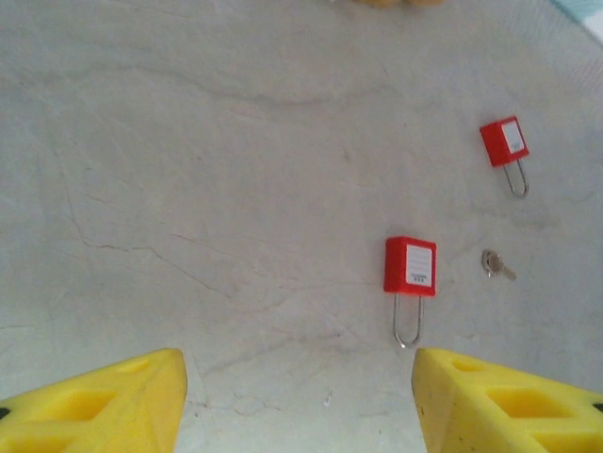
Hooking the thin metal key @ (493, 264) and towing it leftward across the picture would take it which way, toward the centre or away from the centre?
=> toward the centre
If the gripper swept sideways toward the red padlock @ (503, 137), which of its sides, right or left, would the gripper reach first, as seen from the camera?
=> left
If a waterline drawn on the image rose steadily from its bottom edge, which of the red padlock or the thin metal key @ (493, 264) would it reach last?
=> the red padlock
